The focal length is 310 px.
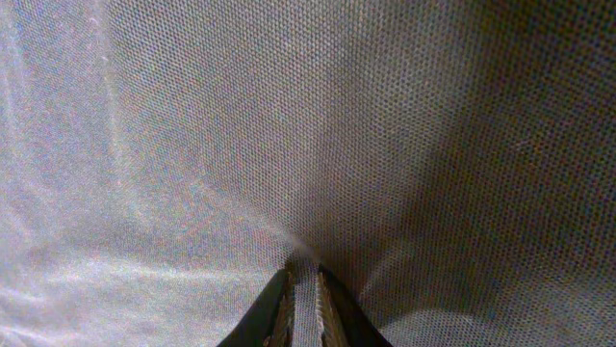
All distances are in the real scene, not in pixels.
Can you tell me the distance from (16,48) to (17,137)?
0.04 metres

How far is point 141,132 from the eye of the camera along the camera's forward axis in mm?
99

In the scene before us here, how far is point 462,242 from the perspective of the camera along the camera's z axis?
74mm

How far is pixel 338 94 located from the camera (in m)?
0.07

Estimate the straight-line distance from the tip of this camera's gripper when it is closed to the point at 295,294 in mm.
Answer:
11

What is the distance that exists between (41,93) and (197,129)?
0.07 meters

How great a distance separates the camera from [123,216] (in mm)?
123

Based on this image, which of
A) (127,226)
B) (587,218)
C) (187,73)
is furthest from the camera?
(127,226)

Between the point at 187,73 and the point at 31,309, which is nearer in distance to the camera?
the point at 187,73

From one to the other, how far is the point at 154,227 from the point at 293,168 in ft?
0.23

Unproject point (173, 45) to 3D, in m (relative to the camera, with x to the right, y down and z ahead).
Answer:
(-0.035, -0.033, 0.081)

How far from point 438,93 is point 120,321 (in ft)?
0.62

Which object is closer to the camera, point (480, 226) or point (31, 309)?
point (480, 226)

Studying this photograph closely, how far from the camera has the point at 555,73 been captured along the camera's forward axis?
0.06 m

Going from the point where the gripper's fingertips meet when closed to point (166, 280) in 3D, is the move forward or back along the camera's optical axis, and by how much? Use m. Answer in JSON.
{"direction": "forward", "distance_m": 0.036}

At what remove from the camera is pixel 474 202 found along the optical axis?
0.07 m

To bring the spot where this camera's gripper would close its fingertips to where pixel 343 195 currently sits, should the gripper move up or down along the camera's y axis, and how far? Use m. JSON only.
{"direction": "up", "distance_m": 0.029}

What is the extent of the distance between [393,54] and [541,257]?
0.06 meters

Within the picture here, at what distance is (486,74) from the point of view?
0.193 ft

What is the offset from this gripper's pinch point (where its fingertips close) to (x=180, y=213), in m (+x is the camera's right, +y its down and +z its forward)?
(-0.043, -0.021, 0.014)

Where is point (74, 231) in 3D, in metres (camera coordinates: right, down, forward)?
(-0.108, 0.028, 0.144)

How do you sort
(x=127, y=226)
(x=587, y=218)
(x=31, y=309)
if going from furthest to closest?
(x=31, y=309) → (x=127, y=226) → (x=587, y=218)

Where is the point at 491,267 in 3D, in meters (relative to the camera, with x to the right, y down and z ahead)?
(0.044, 0.023, 0.074)

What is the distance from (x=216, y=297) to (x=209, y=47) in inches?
3.62

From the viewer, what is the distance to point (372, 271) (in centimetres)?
8.7

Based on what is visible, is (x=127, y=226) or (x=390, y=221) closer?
(x=390, y=221)

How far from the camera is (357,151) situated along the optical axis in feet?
0.24
